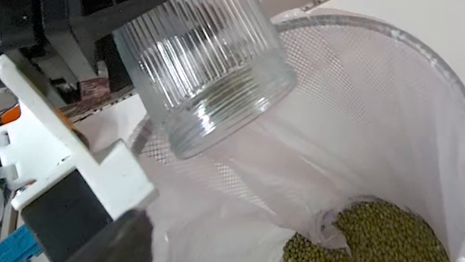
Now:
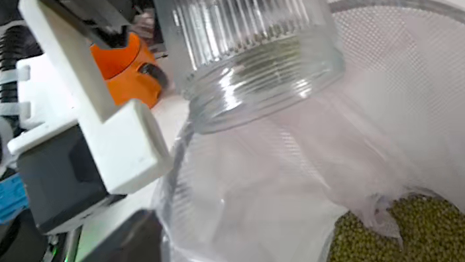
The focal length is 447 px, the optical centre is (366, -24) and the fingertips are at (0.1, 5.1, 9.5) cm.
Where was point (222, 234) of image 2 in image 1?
out of view
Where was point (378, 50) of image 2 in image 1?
[304, 70]
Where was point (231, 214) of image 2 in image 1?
[176, 251]
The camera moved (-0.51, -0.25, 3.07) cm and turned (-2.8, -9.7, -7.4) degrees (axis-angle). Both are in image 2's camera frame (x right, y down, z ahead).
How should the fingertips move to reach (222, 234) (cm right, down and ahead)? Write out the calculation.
Same point in image 1: out of view, so can't triangulate
Depth by eye ≈ 25.3 cm
Right of the camera ≈ -8.2 cm
Down from the camera ≈ 13.6 cm
Offset = (right, down, depth) - fingertips = (-8.2, 13.6, 25.3) - (0.1, 5.1, 9.5) = (-8.3, 8.5, 15.8) cm
Would the fingertips close on that exact spot? no
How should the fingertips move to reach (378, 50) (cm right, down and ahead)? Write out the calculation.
Same point in image 1: (304, 70)
Lens distortion: small
Corrected for the turn = (304, 70) rotated by (2.8, 9.7, 7.4) degrees = (370, 43)
Shift in x = 370 - 378 = -8 px, too small to triangulate
Depth by eye ≈ 35.8 cm
Right of the camera ≈ 1.0 cm
Down from the camera ≈ 5.5 cm
Offset = (right, down, depth) - fingertips = (1.0, 5.5, 35.8) - (0.1, 5.1, 9.5) = (0.9, 0.4, 26.3) cm
Would the fingertips close on that exact spot? no
